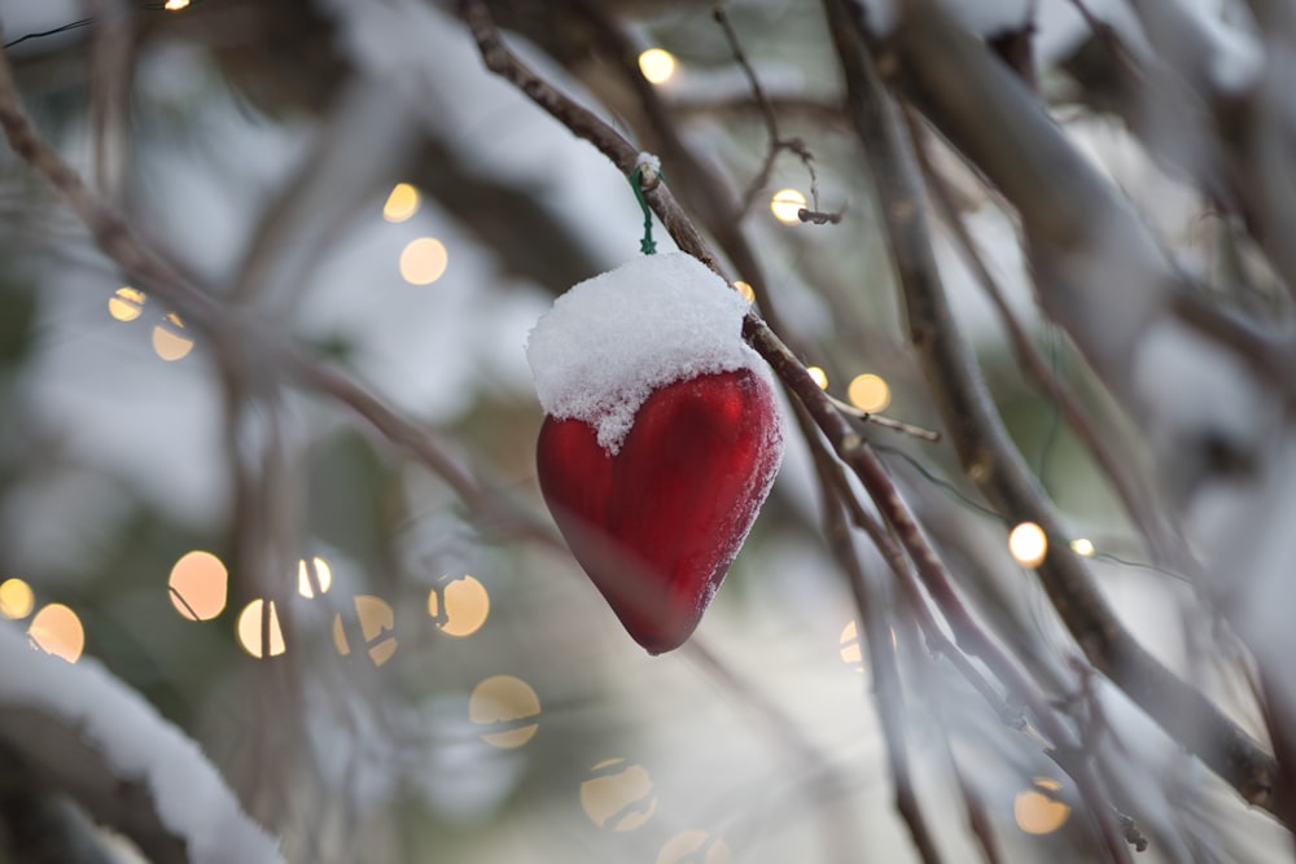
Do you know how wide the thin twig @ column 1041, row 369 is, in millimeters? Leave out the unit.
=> 6
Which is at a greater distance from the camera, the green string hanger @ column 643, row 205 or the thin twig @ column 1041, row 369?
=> thin twig
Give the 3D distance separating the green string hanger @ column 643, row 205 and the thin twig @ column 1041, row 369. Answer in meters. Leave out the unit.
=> 0.265
